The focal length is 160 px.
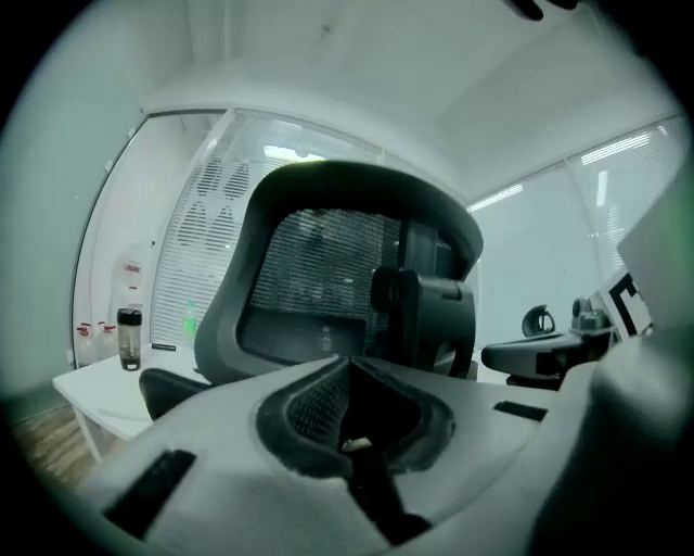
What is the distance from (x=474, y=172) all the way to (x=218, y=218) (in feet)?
8.291

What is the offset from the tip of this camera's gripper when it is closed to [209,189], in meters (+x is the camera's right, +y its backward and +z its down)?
(-0.840, -0.638, -0.584)

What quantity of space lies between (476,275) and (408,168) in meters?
1.274

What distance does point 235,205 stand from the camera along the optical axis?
0.803 meters

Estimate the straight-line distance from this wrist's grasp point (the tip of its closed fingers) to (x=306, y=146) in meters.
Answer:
1.360

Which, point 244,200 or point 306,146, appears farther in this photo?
point 306,146

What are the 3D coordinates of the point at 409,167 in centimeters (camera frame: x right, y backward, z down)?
(57.6, -129.6, -101.0)

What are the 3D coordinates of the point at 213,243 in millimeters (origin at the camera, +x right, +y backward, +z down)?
(-738, -744, -182)

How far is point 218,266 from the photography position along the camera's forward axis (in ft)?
2.445

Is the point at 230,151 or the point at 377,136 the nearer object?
the point at 230,151

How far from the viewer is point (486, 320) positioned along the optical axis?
1.313 m

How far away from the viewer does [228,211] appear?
787mm

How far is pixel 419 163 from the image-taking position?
1364 millimetres

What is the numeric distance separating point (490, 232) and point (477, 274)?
1.532ft

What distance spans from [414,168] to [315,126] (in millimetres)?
961

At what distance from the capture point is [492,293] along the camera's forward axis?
1.301 m

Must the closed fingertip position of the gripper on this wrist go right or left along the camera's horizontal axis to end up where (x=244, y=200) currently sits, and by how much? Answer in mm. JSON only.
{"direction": "left", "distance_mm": 615}

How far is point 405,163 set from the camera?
128.3 centimetres

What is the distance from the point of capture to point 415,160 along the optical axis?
4.404ft

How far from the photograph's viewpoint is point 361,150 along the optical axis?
113.4 centimetres

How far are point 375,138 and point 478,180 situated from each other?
1.361 meters

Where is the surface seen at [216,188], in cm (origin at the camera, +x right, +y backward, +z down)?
(-79.3, -76.4, -53.7)

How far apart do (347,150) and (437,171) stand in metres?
1.039
